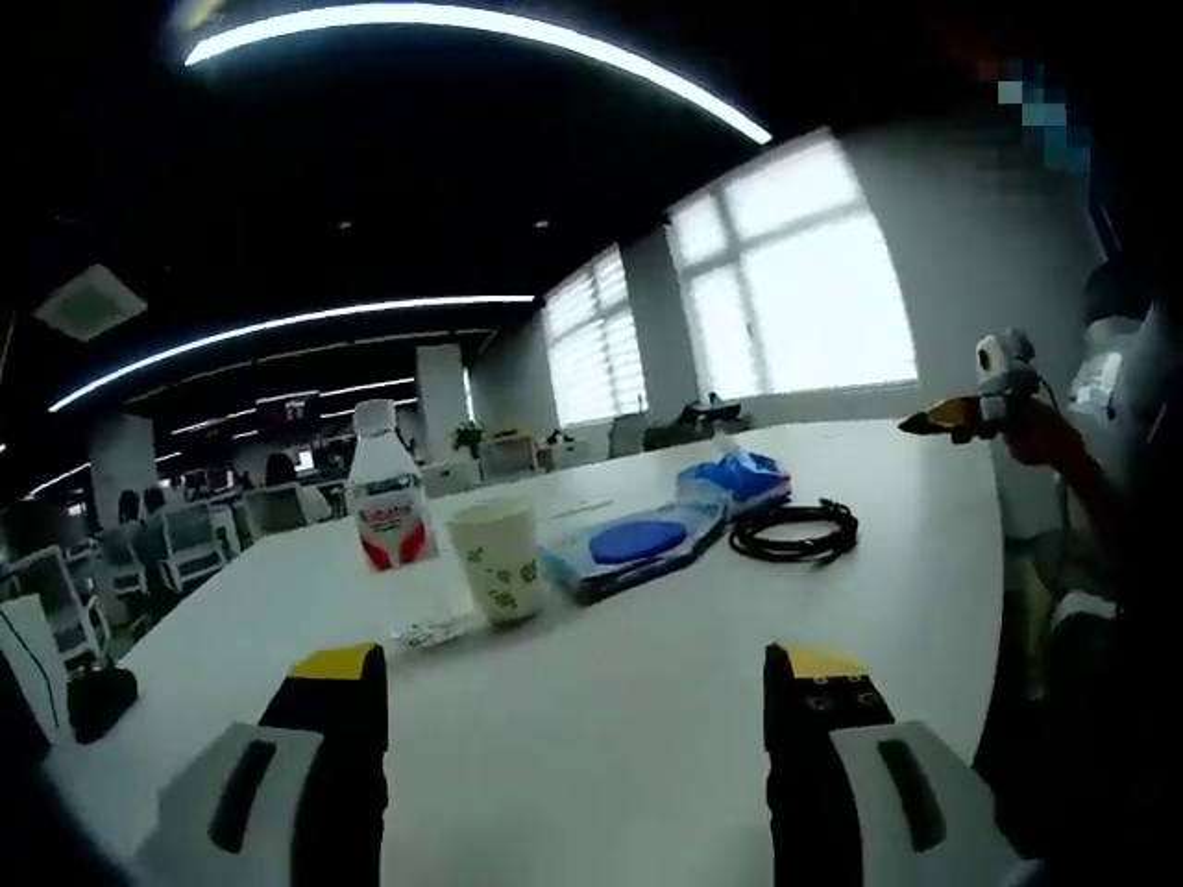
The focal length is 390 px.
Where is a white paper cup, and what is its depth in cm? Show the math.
Position in the image: (494, 534)
Endpoints: (466, 572), (535, 550)
Apparent size = √((535 − 466)² + (572 − 550)²) = 72 px
Physical size ≈ 5.5 cm
Depth = focal length × physical size ÷ apparent size = 390 × 5.5 ÷ 72 = 29.8 cm
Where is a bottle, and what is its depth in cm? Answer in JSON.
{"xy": [383, 494], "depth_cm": 23.2}
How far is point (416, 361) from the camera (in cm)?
479.1
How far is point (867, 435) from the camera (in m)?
0.928
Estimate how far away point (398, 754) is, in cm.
13.9
